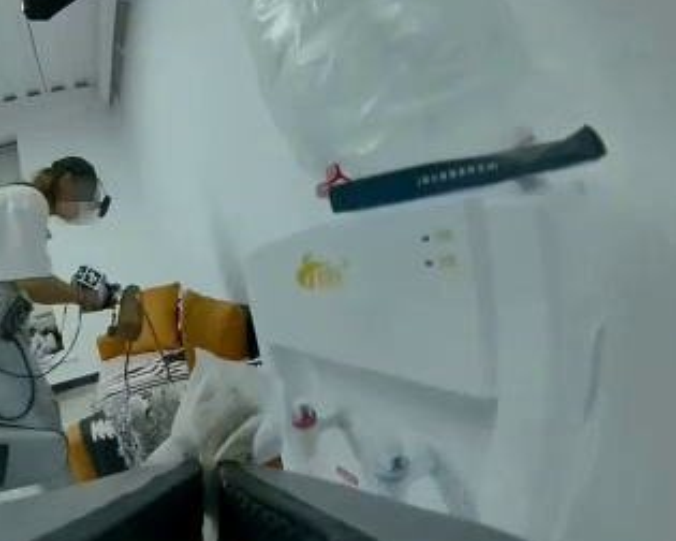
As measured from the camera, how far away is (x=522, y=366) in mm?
149

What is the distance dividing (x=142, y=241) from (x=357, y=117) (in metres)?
2.670

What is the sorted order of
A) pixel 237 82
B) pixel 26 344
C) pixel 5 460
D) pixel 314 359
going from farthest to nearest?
pixel 237 82 > pixel 26 344 > pixel 314 359 > pixel 5 460

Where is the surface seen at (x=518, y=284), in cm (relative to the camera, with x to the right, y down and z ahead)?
(8.0, 0.5, 14.6)

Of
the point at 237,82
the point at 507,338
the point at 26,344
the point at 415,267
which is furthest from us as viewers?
the point at 237,82

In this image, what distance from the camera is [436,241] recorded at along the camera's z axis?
0.558ft

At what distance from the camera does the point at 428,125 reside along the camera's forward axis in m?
0.230

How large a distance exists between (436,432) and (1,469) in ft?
0.860

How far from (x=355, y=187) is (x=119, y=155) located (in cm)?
300.7

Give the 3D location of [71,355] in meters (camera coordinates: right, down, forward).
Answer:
(-2.338, 0.760, 2.170)

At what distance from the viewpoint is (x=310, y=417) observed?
0.924 feet

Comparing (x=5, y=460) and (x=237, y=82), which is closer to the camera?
(x=5, y=460)

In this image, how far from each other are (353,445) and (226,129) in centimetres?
105.6

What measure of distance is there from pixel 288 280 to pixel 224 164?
98.6 cm

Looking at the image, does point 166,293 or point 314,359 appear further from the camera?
point 166,293

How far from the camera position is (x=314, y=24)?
237 millimetres

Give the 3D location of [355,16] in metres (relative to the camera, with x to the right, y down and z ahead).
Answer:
(0.025, -0.190, 0.222)

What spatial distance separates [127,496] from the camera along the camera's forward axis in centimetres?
5.8

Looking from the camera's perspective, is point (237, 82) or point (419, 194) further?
point (237, 82)

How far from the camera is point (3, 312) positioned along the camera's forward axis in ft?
1.855

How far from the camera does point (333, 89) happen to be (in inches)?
9.91

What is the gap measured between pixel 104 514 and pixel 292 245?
0.752 feet

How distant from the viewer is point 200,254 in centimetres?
151.0
